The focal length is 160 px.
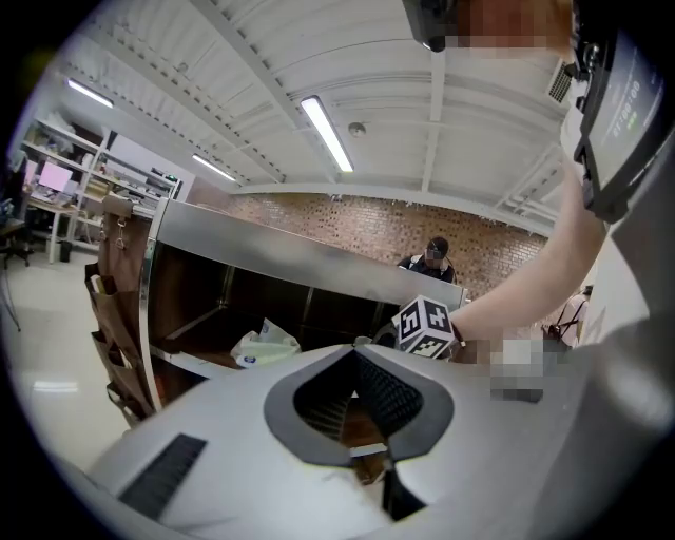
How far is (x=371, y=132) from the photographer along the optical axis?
1576 mm

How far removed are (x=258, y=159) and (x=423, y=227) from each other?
3.13 metres

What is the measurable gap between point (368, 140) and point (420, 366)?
7.825 feet

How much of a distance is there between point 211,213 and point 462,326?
45.5 centimetres

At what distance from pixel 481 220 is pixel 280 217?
3480mm

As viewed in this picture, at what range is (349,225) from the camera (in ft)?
8.20

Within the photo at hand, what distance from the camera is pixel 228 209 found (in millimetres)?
3522

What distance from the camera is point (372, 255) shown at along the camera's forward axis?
231.8 cm

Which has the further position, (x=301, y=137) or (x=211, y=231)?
(x=301, y=137)

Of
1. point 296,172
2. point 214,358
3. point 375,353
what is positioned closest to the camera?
point 375,353

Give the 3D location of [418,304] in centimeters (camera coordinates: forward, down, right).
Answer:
(24.0, 6.2, 12.3)

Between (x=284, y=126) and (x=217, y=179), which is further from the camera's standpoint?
(x=217, y=179)

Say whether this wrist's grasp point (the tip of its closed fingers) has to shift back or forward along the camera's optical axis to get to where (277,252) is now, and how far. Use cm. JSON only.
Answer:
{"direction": "forward", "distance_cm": 13.3}

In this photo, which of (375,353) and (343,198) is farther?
(343,198)

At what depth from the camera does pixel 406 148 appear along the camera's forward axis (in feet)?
5.43

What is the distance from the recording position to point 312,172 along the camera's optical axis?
2.80 m

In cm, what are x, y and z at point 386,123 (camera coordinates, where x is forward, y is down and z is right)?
(138.8, -160.0, 49.1)

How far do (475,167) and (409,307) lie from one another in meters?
2.38

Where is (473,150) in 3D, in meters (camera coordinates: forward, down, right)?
(1.246, -1.321, 1.480)

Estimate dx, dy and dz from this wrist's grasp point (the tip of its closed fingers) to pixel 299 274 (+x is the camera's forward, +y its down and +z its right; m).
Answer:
(0.145, -0.039, -0.080)

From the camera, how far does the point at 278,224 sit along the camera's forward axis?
9.543ft

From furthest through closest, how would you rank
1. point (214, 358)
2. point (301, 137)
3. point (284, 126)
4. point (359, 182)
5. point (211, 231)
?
point (359, 182) > point (301, 137) > point (284, 126) > point (214, 358) > point (211, 231)

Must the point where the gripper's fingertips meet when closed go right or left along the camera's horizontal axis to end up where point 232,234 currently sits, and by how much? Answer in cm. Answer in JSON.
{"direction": "left", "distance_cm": 18.3}

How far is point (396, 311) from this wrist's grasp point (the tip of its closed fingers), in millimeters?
699

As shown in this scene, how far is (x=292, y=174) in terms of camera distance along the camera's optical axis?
3000 millimetres

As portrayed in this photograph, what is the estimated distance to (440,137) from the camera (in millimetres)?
1303

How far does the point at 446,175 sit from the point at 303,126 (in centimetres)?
206.9
